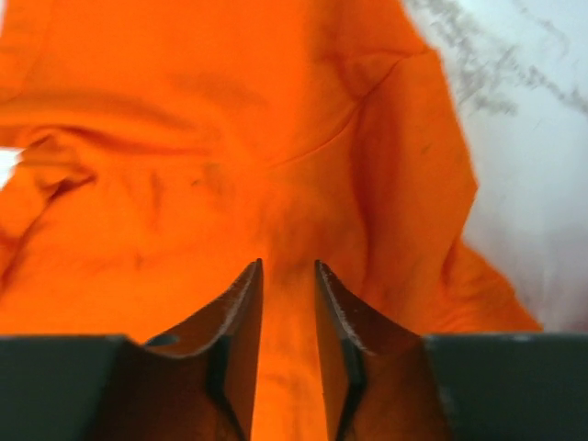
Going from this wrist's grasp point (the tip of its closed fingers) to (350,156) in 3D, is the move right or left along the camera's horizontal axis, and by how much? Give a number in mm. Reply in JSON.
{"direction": "right", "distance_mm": 26}

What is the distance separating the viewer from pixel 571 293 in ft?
0.472

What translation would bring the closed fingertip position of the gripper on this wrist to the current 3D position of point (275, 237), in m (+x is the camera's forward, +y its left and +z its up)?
(0.013, 0.006, 0.013)

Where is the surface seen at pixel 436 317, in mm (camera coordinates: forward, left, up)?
(149, -60, -40)

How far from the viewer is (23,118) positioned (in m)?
0.161

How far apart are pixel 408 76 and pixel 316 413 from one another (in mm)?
160

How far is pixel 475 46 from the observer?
0.131 metres

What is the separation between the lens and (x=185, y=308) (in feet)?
0.588

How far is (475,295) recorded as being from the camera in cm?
14.7

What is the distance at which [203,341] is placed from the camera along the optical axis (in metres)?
0.073

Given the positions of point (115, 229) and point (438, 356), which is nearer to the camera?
point (438, 356)

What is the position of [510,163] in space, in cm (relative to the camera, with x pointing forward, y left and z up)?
(13.8, -8.4, 2.2)

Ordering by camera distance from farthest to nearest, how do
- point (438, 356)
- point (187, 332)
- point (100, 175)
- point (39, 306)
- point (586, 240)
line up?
point (39, 306) > point (100, 175) > point (586, 240) > point (187, 332) > point (438, 356)

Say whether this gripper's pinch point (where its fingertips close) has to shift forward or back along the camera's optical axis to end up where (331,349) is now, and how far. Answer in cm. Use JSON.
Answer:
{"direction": "back", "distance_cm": 6.4}

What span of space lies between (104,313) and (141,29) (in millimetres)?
138

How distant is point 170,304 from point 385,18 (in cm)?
15.9

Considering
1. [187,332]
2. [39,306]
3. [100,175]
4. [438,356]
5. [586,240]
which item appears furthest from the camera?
[39,306]

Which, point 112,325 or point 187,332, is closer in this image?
point 187,332

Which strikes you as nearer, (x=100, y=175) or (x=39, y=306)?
(x=100, y=175)

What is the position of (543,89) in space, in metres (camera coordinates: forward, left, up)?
(0.130, -0.092, 0.048)

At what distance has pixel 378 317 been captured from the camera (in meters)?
0.089

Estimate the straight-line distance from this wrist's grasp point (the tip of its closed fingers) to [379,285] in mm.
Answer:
40

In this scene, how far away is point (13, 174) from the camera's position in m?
0.167

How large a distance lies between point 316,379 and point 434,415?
154mm

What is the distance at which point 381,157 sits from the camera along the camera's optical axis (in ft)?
0.467

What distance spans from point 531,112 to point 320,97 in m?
0.080

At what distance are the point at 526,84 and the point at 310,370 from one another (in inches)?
5.98
